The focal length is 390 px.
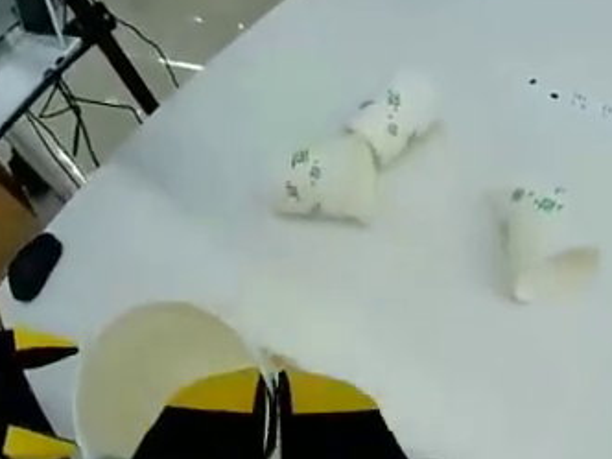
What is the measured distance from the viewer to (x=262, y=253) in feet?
1.15

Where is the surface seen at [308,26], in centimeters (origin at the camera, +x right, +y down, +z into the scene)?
(0.9, -32.5, 56.1)

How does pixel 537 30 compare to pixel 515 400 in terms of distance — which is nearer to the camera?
pixel 515 400

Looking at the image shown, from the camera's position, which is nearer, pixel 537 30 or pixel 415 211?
pixel 415 211

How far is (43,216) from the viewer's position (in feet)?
4.97

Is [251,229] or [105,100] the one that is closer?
[251,229]

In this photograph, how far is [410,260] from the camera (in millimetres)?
311

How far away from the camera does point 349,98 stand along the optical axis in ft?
1.43

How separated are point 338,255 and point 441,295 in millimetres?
95

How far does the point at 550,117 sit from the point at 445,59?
0.16m

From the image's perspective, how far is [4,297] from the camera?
15.98 inches

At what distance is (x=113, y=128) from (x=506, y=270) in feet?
7.21

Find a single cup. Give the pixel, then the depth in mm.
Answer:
[542, 240], 227 mm

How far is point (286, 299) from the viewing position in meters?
0.32

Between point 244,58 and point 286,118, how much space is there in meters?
0.19

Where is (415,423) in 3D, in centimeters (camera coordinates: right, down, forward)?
(7.9, 13.8, 24.1)

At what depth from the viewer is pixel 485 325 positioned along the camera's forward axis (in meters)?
0.26

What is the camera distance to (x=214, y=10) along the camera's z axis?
7.805ft

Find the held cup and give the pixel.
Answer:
(148, 378)
